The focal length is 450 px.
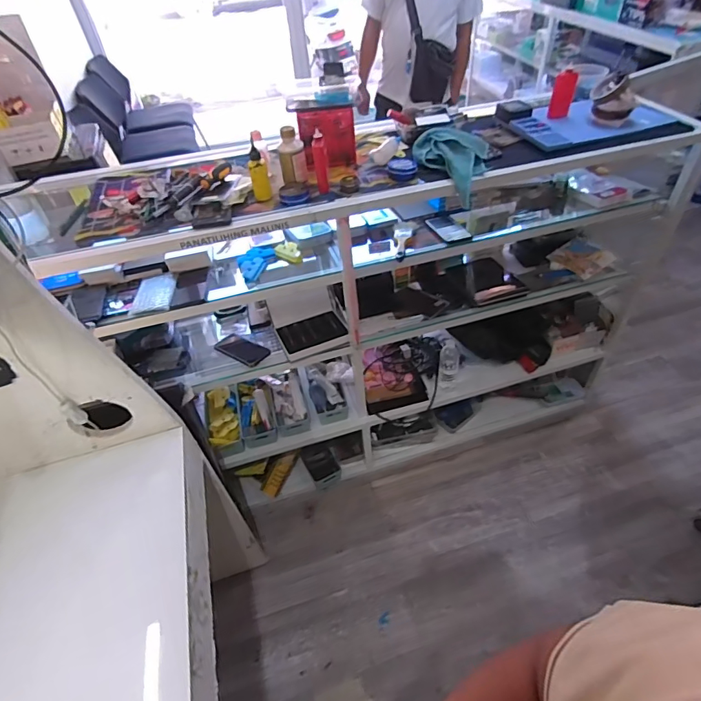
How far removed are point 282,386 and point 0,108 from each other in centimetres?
104.2

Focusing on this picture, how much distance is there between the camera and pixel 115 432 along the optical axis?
0.883m

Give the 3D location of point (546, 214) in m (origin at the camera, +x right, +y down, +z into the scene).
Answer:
(0.585, -0.409, 1.309)

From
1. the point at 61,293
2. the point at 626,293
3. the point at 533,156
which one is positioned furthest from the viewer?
the point at 626,293

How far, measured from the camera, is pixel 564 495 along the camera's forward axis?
150.8cm

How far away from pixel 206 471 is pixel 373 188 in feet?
2.337

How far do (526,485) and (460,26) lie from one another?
178.9 centimetres

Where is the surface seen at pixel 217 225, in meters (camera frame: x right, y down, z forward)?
(-0.252, -0.241, 0.858)

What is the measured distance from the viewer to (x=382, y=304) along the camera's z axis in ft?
4.739

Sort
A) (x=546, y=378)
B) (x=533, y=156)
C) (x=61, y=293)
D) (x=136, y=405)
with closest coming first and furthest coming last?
(x=136, y=405) < (x=533, y=156) < (x=61, y=293) < (x=546, y=378)

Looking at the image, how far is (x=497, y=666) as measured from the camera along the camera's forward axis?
36.9 cm

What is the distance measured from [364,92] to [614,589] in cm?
219.0

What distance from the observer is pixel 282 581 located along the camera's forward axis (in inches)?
55.38

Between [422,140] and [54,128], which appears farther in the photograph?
[54,128]

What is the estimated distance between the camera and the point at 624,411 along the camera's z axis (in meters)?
1.646

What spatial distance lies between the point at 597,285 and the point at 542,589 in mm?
956

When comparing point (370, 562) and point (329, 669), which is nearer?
point (329, 669)

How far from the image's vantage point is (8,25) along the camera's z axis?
111.5 centimetres

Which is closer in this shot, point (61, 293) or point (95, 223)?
point (95, 223)

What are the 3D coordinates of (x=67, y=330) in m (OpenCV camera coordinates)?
(-0.433, -0.033, 0.707)

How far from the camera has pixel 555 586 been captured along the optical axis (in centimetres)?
133.2

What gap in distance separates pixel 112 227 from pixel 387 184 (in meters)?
0.557

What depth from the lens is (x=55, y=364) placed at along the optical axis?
741 mm
